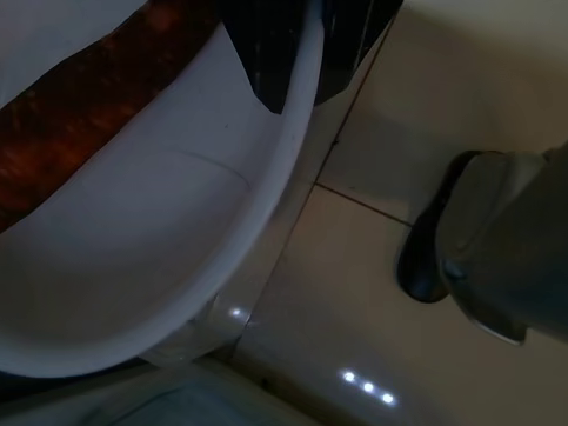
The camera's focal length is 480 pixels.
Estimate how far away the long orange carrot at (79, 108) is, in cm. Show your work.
Physical span ≈ 2.2 cm
Edges: (46, 71), (108, 141)
Span in pixels = √((108 − 46)² + (141 − 71)²) = 94 px
Distance = focal length × physical span / span in pixels = 480 × 2.2 / 94 = 11.2 cm
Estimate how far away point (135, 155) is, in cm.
12.4
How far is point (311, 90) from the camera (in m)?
0.073
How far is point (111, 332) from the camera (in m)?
0.093
